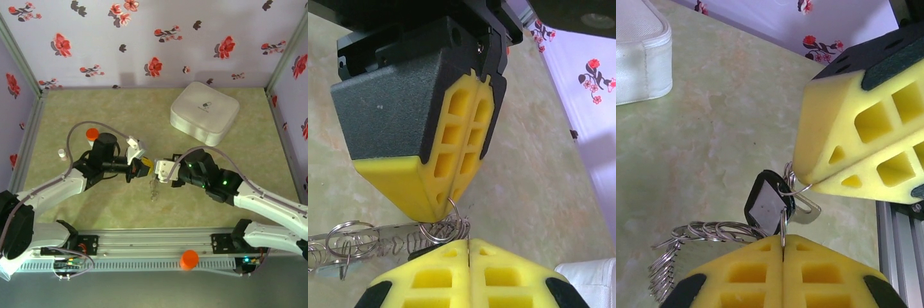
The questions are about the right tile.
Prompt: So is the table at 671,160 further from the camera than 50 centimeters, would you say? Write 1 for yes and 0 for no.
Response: 0

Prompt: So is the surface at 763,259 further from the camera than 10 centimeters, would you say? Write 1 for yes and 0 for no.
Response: 0

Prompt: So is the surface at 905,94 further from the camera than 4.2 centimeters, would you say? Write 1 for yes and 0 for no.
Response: 1

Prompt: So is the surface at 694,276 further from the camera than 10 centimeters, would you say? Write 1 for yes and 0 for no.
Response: 0

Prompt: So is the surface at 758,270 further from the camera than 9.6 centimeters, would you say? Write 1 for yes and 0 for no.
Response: 0

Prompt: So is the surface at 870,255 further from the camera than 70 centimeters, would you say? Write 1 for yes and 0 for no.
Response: 0

